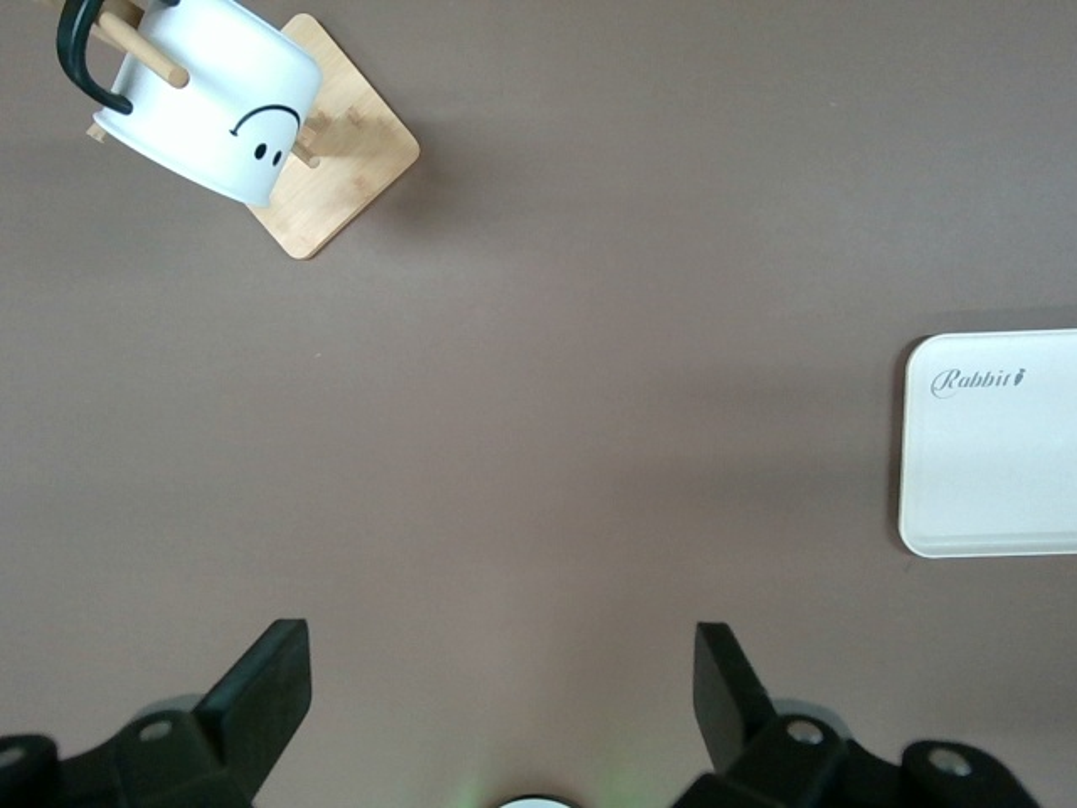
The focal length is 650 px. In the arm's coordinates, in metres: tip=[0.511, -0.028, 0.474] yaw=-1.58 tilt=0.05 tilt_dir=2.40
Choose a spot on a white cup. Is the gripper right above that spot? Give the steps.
White cup: at (226, 130)
Spot straight below the gripper: (550, 413)
Offset right in the picture ≈ -0.159 m
Offset up in the picture ≈ 0.190 m
Picture right, in the arm's axes = (cos(yaw), sin(yaw)) = (cos(-1.58), sin(-1.58)) = (-0.009, -1.000)
Picture up, in the arm's axes = (-sin(yaw), cos(yaw)) = (1.000, -0.009)
Move = offset right × picture right + offset up × picture up = -0.159 × (-0.009, -1.000) + 0.190 × (1.000, -0.009) = (0.191, 0.157) m
Target = tip + move = (0.511, -0.028) + (0.191, 0.157) = (0.702, 0.129) m
Distance to move = √(0.191² + 0.157²) = 0.247 m
Lined up (within 0.02 m)? 0.247 ≥ 0.02, so no
